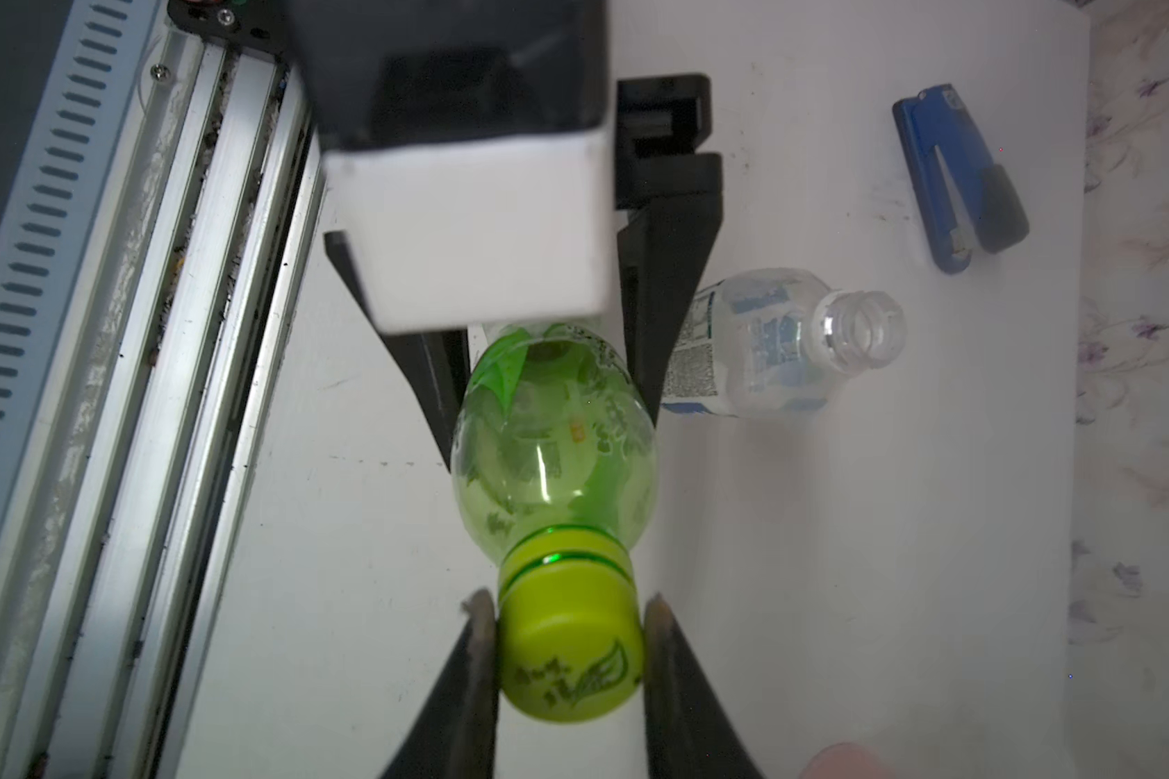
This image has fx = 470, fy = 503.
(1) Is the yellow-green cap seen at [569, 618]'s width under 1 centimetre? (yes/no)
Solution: no
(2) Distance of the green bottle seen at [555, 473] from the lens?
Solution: about 10.2 centimetres
